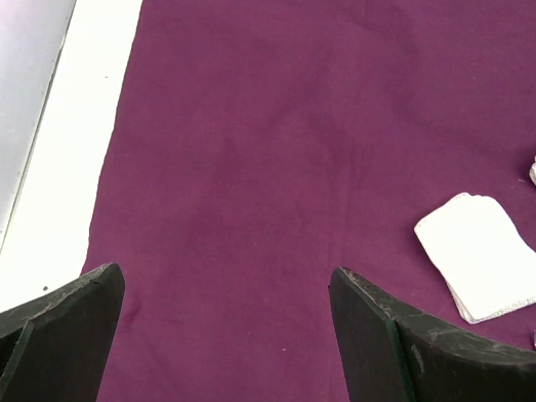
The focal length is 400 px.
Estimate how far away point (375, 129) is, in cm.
27.9
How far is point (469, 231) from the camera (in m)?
0.242
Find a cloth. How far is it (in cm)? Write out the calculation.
Pixel: (495, 275)
Endpoints: (455, 197), (517, 308)
Size in pixels = √((517 - 455)² + (308 - 197)²) = 127 px
Real size ≈ 7.3 cm
Depth = focal length · real size / size in pixels = 400 · 7.3 / 127 = 23.0 cm
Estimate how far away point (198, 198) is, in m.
0.298
